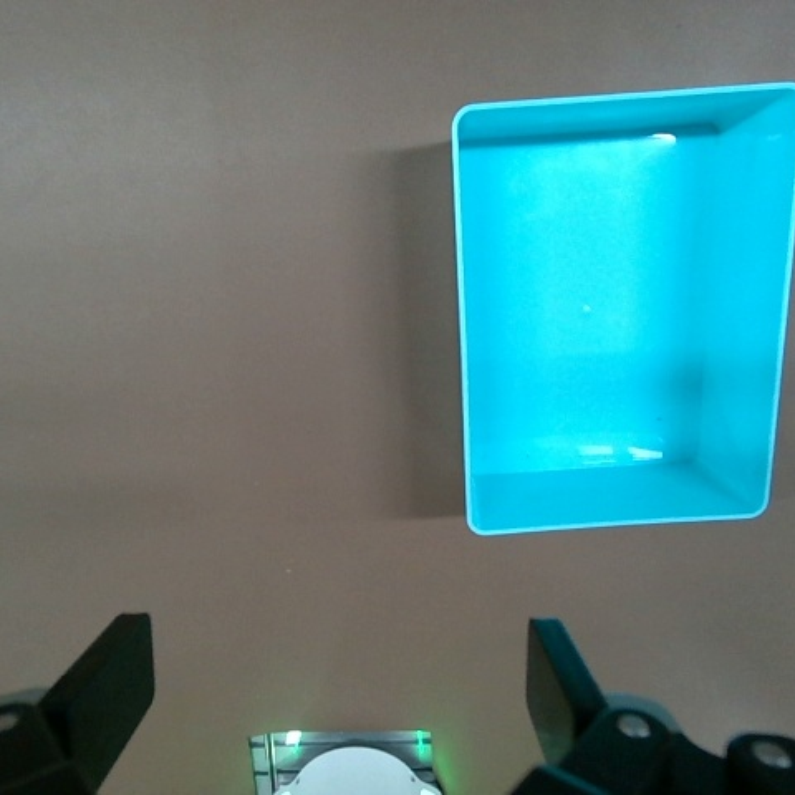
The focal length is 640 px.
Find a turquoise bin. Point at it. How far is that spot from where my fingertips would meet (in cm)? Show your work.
Where the fingertips would meet: pixel (345, 633), depth ≈ 16.4 cm
Turquoise bin: pixel (625, 222), depth ≈ 54.9 cm
Ahead = object depth − fingertip depth = 54.9 − 16.4 = 38.5 cm
Right of the fingertips ≈ 21.5 cm
Down from the fingertips ≈ -21.2 cm
Total distance = √(ahead² + right² + down²) = √(38.5² + 21.5² + (-21.2)²) = 48.9 cm
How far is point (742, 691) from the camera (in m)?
0.672
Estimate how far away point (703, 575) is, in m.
0.636
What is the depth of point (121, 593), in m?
0.639
